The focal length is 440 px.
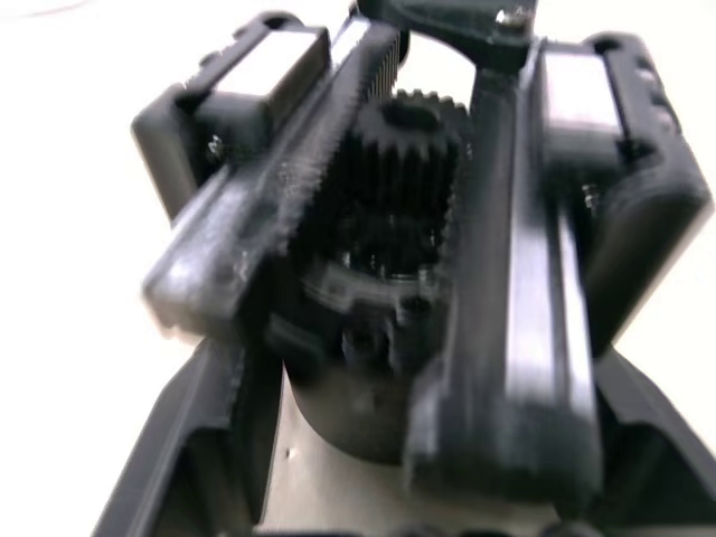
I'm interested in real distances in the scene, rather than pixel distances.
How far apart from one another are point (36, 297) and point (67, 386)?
3.8 cm

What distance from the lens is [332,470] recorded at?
8.7cm

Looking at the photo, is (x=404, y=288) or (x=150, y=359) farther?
(x=150, y=359)

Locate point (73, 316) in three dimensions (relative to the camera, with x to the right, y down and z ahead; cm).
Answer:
(-7.9, 1.4, 12.2)

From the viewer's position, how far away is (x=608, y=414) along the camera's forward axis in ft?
0.230

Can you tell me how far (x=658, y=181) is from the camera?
59mm

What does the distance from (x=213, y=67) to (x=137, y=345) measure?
77mm

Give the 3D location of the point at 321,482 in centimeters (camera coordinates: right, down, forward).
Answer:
(-0.7, 4.2, 8.5)

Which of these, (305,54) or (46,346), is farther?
(46,346)

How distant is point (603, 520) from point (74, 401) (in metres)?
0.114

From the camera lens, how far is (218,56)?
69 mm

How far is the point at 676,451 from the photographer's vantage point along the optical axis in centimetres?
6.4

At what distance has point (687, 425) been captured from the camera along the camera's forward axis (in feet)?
0.219

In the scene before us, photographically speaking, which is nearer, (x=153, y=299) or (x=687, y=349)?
(x=153, y=299)

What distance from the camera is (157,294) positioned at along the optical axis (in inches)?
2.40

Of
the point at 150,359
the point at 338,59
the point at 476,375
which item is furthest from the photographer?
the point at 150,359

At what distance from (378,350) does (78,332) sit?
0.312 ft

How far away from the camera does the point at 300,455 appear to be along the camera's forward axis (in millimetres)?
88

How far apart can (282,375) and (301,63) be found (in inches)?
2.43

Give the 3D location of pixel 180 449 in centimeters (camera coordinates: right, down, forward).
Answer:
(-2.5, 2.6, 6.2)

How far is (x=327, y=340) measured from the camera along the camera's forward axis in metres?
0.066

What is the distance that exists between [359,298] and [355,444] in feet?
0.125

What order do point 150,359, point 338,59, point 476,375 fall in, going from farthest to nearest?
point 150,359 → point 338,59 → point 476,375
